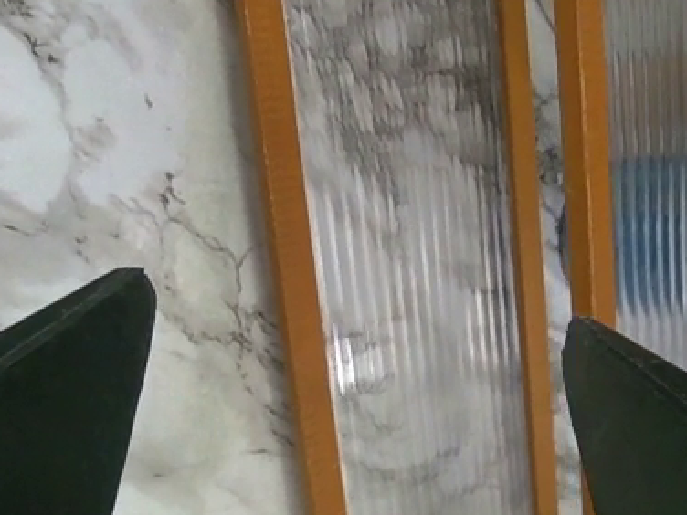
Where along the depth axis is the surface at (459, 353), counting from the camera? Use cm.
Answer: 43.6
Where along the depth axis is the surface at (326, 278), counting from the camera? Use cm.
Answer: 37.2
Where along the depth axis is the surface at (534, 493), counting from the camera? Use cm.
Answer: 47.4
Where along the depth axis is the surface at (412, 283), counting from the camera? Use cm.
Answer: 40.7
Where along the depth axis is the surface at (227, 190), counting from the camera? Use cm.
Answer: 33.4
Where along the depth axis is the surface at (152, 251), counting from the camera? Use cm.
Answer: 31.6
